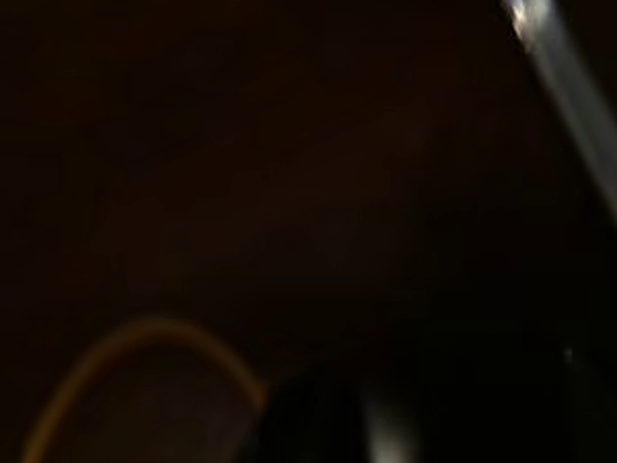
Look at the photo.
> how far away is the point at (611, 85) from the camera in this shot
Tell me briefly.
11.1 cm.
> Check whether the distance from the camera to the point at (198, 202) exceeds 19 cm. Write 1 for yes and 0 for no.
0
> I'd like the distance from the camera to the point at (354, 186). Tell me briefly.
Depth: 12.0 cm.
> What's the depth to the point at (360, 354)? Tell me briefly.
Close to 10.9 cm.
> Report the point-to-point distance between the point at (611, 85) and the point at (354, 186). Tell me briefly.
It comes to 3.8 cm.
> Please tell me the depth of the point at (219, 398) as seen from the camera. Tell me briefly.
11.2 cm, roughly.
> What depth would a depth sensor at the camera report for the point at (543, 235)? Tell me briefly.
10.5 cm, roughly.
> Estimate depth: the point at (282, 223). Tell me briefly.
It's 12.4 cm away.
